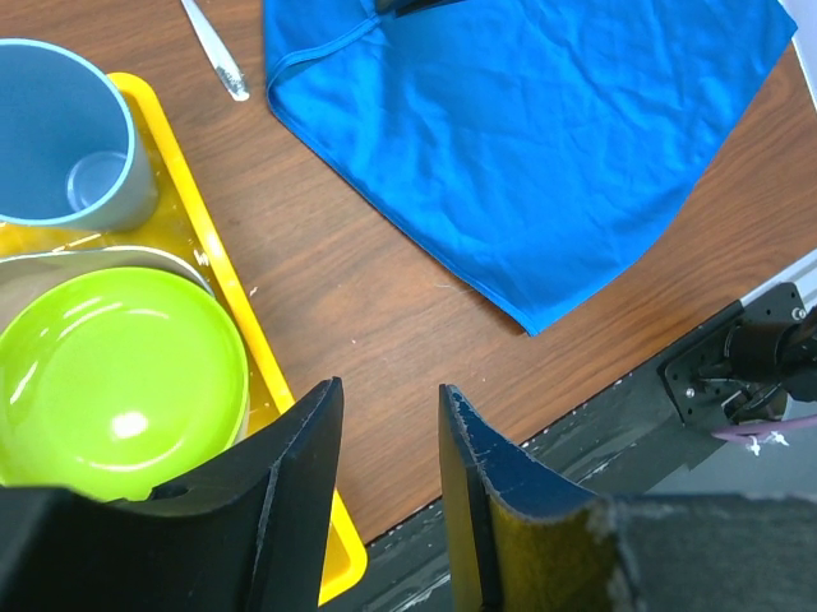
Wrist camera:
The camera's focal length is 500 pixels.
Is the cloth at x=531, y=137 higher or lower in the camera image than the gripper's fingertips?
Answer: The cloth at x=531, y=137 is higher in the camera image.
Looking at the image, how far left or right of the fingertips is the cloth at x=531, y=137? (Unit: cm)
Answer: Probably 11.6 cm to the right.
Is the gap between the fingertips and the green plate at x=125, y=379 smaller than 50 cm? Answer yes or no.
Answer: Yes.
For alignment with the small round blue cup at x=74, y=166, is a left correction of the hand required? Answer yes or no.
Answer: Yes.
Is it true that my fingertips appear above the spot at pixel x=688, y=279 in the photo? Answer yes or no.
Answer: No.
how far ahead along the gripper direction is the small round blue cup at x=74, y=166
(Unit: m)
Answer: Approx. 0.223 m.
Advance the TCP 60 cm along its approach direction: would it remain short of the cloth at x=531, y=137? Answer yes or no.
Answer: No.
